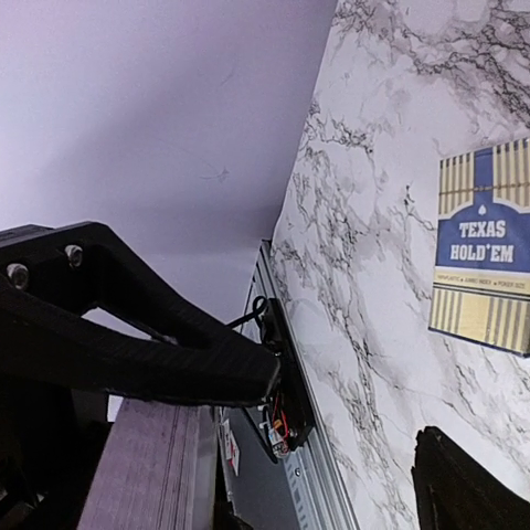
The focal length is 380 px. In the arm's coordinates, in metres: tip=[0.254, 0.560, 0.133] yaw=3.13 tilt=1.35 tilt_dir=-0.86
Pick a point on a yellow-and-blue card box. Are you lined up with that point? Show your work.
Yellow-and-blue card box: at (495, 248)
Where the gripper would land, going straight down: (285, 454)
Offset right in the image ≈ 0.002 m
Offset up in the image ≈ 0.072 m
Image right, in the arm's axes = (cos(yaw), sin(yaw)) = (cos(3.13), sin(3.13)) = (-1.000, 0.012)
Image up, in the arm's axes = (-sin(yaw), cos(yaw)) = (-0.012, -1.000)
Move = offset right * image right + offset up * image up = 0.002 * (-1.000, 0.012) + 0.072 * (-0.012, -1.000) = (-0.003, -0.072) m
Target = tip + move = (0.254, 0.560) + (-0.003, -0.072) = (0.251, 0.488) m
Length of the move = sqrt((-0.003)^2 + (-0.072)^2) = 0.072 m
Lined up (within 0.02 m)? 0.072 >= 0.02, so no
